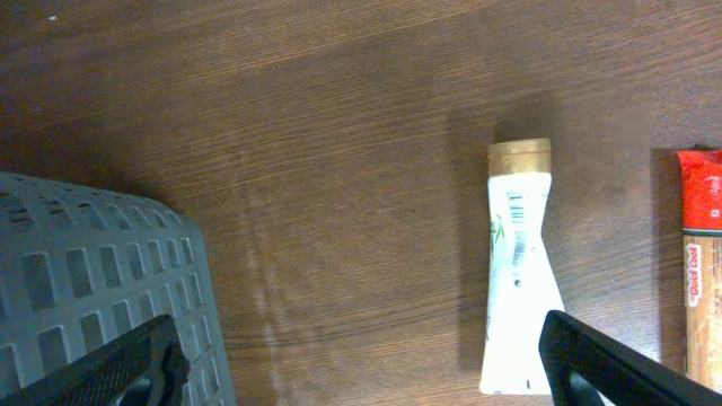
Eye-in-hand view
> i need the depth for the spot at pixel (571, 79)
0.324 m
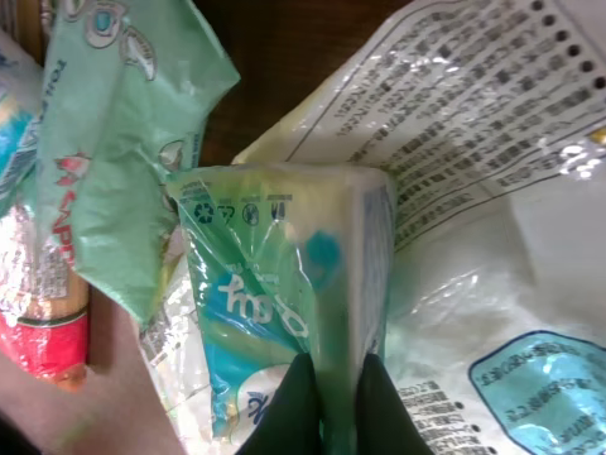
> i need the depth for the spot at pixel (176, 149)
0.130 m
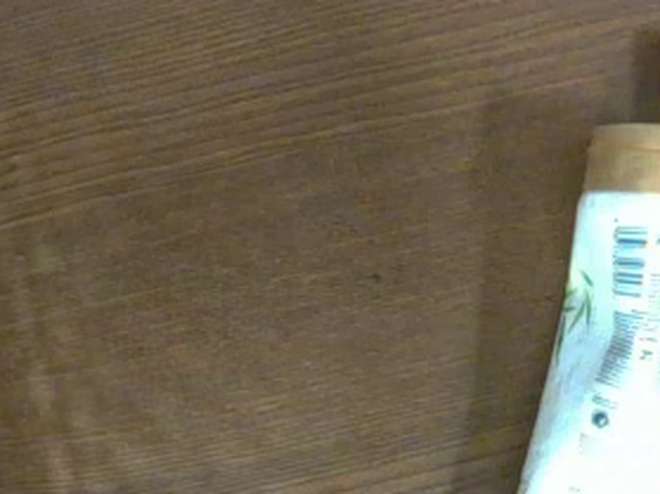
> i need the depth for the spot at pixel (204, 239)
0.347 m
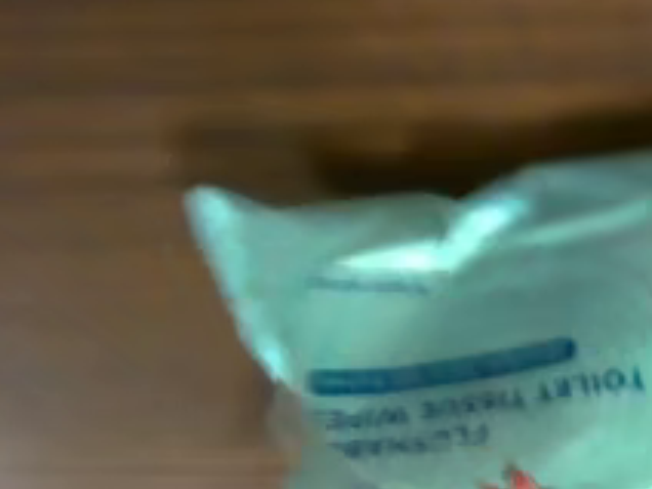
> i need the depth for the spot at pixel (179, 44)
0.221 m
